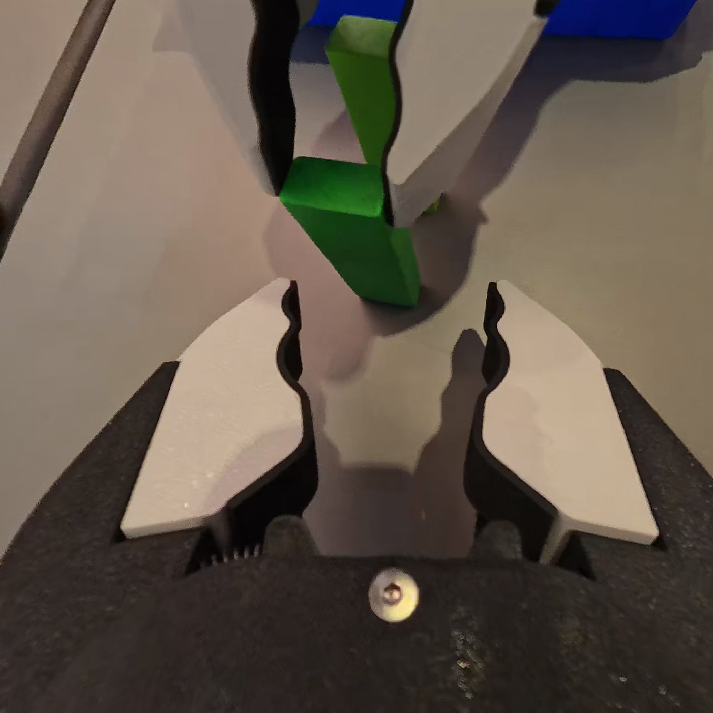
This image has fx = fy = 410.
The picture puts the spot at pixel 501,24 at a depth of sixty-two millimetres.
For the spot at pixel 199,531 versus the spot at pixel 424,383, the deeper object is the spot at pixel 424,383.
The spot at pixel 494,702 appears at a camera distance of forty-five millimetres.
The spot at pixel 462,548 appears at a camera distance of one hundred sixty-nine millimetres.
The distance between the lens and the spot at pixel 455,419 is one hundred seventy-seven millimetres.
